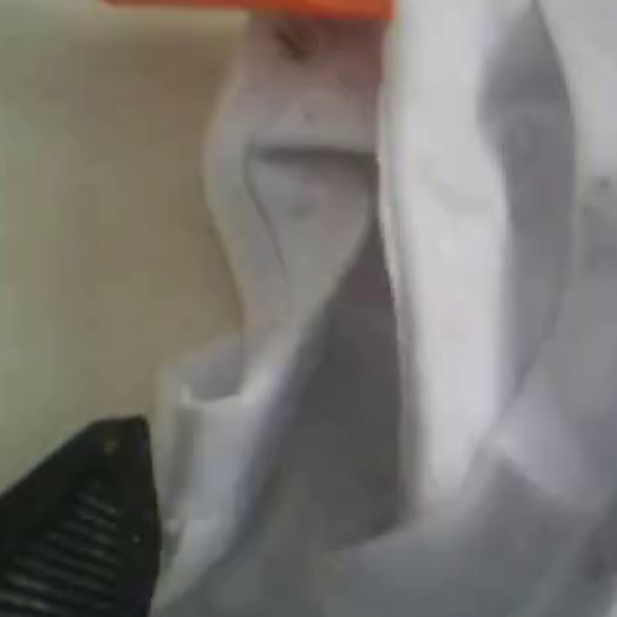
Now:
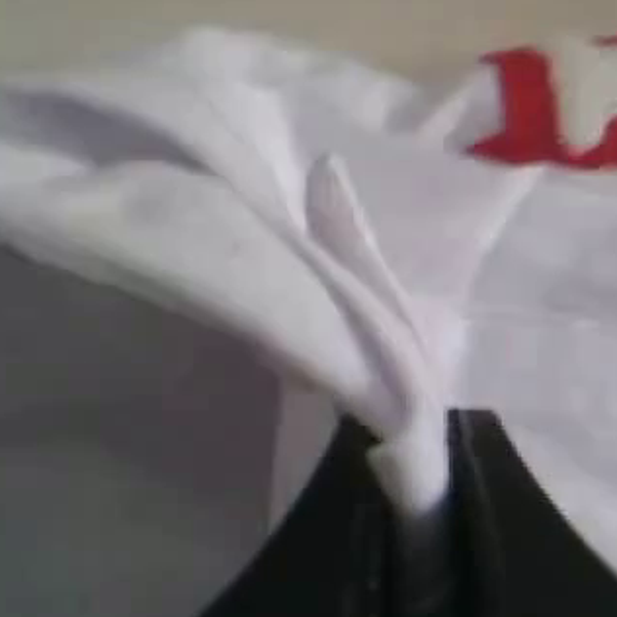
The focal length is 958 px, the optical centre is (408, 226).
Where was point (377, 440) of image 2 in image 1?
on the gripper
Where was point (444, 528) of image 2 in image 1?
on the gripper
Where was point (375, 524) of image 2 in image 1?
on the gripper
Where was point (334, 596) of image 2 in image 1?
on the gripper
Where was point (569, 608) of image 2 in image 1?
on the gripper
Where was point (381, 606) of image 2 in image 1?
on the gripper
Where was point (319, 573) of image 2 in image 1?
on the gripper
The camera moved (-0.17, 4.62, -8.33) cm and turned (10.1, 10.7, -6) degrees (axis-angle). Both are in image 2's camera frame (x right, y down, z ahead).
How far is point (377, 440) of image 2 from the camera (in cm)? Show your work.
Match in image 1: it moves with the camera, so can't triangulate
Estimated depth ≈ 10.6 cm
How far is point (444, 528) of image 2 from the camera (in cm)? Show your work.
Match in image 1: it moves with the camera, so can't triangulate
Estimated depth ≈ 9.9 cm
